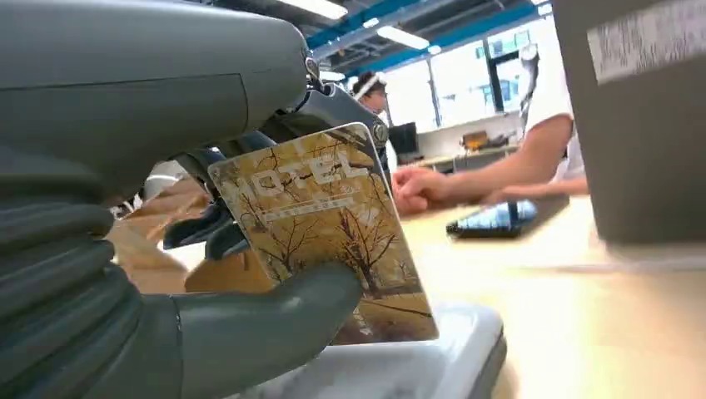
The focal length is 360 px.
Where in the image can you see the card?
[329, 241]

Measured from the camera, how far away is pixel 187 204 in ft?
0.841

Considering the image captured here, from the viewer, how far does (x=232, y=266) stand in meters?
0.161
